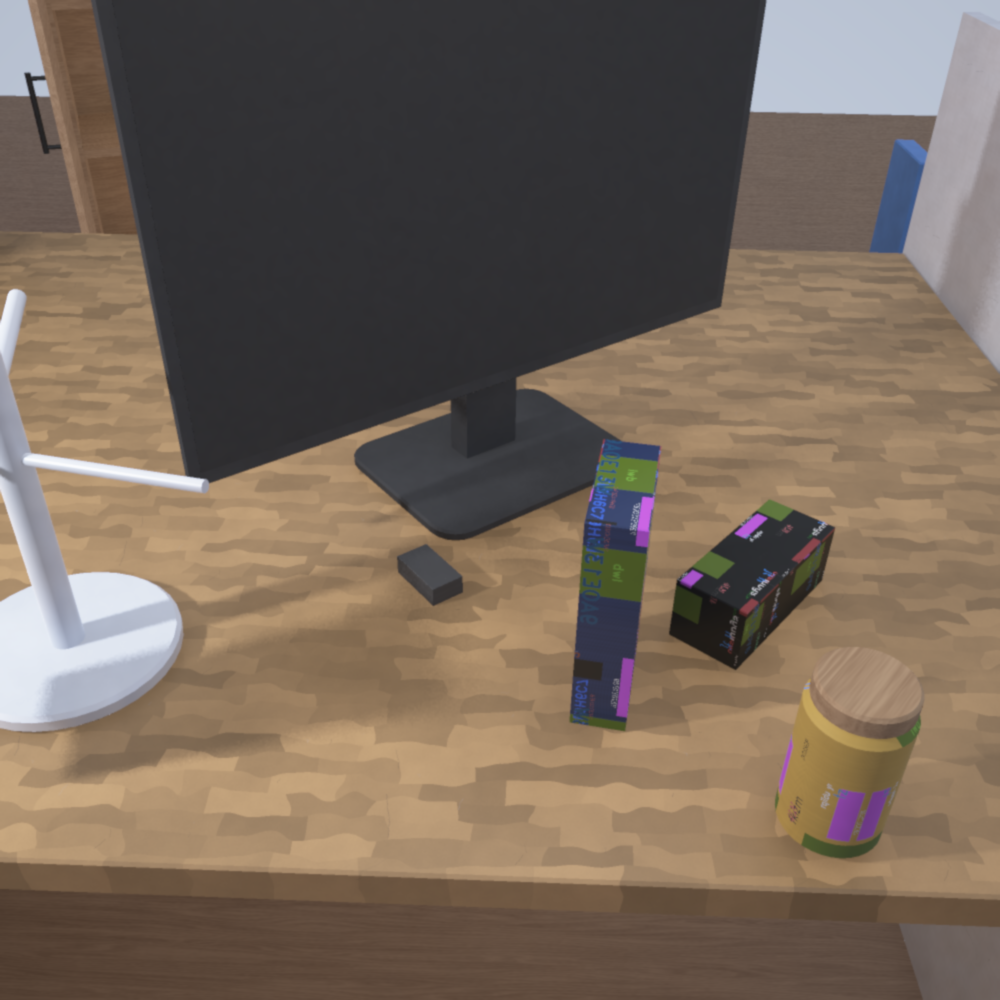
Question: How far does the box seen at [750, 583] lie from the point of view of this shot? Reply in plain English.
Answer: The estimated depth of the box seen at [750, 583] from the camera is 70.2 centimetres.

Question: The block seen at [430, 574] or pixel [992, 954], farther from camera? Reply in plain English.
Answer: Between the block seen at [430, 574] and pixel [992, 954], the more distant from the lens is pixel [992, 954].

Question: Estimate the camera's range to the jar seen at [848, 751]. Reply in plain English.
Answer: In this image, the depth of the jar seen at [848, 751] is roughly 52.8 centimetres.

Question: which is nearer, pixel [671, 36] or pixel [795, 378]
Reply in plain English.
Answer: Measured from the camera, the closer of pixel [671, 36] and pixel [795, 378] is pixel [671, 36].

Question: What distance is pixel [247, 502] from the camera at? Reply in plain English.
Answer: The depth of pixel [247, 502] is 86.8 centimetres.

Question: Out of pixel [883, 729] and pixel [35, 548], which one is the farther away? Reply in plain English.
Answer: Between pixel [35, 548] and pixel [883, 729], the one that lies farther from the camera is pixel [35, 548].

